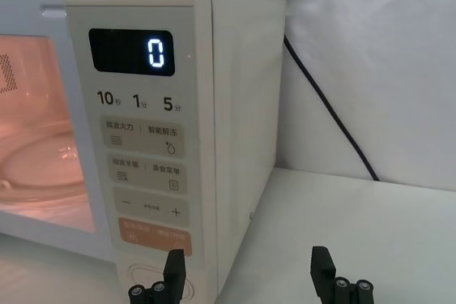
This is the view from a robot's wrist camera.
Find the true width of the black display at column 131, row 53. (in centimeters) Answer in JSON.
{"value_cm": 2.4}

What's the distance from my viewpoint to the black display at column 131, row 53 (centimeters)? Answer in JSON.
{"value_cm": 17.7}

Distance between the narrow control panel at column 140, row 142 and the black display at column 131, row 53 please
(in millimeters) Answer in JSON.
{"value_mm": 54}

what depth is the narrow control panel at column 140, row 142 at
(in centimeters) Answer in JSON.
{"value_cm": 20.1}

